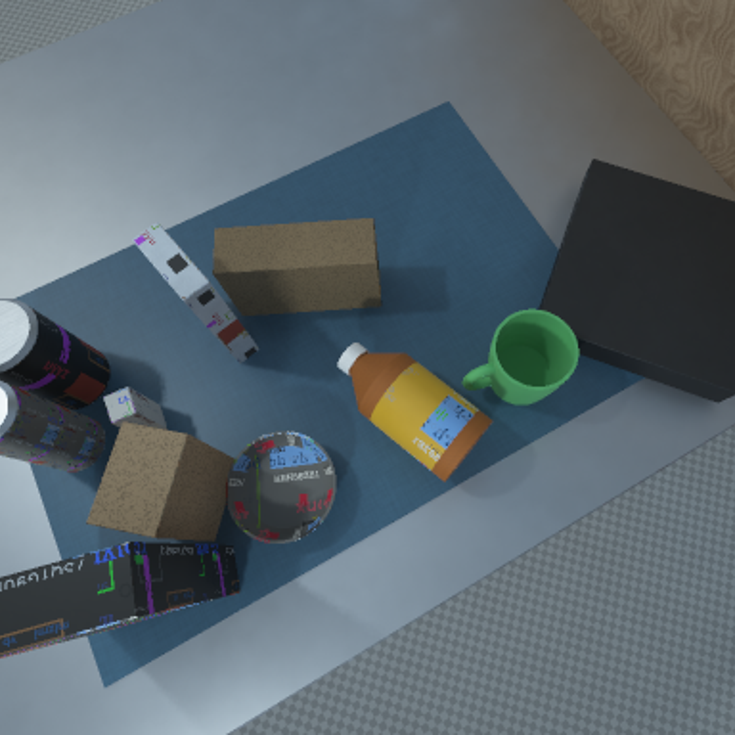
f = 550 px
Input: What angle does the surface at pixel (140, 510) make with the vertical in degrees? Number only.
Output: 90
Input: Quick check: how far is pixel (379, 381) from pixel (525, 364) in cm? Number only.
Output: 16
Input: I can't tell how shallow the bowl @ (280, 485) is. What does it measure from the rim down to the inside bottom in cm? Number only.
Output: 2
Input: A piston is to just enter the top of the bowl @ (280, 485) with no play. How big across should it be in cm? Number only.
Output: 9
